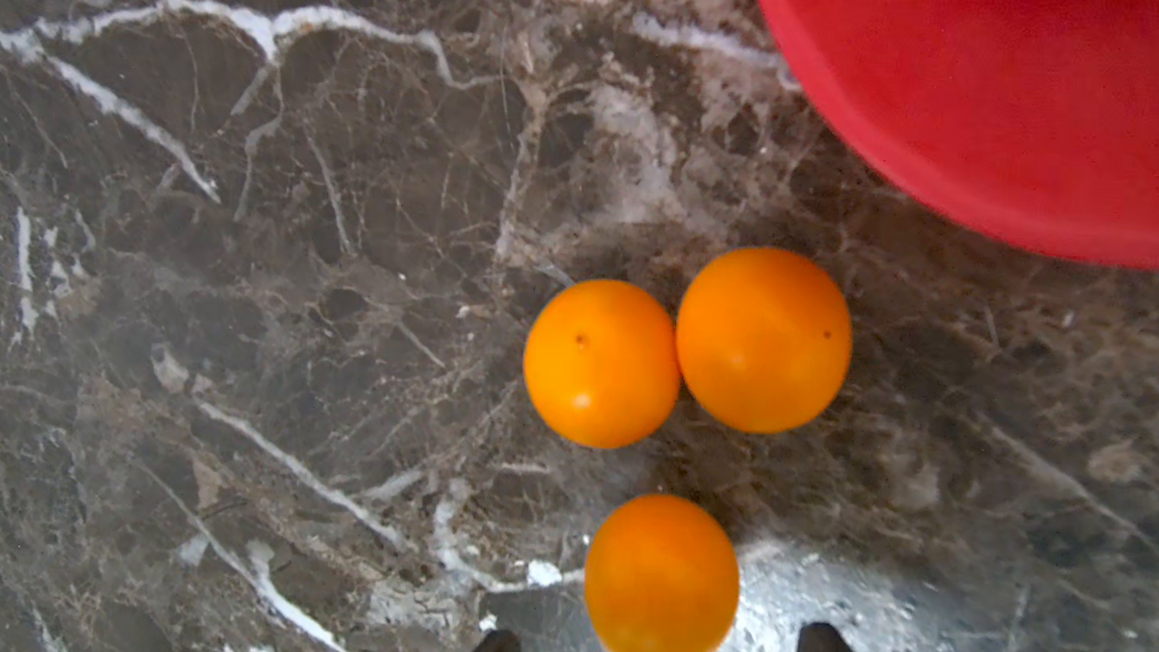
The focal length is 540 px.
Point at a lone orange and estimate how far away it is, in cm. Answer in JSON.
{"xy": [660, 584], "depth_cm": 10.3}
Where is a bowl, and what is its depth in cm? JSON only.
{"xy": [1100, 120], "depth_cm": 6.9}
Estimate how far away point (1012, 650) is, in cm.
11.4
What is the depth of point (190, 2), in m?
0.16
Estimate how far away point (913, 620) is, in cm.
11.9
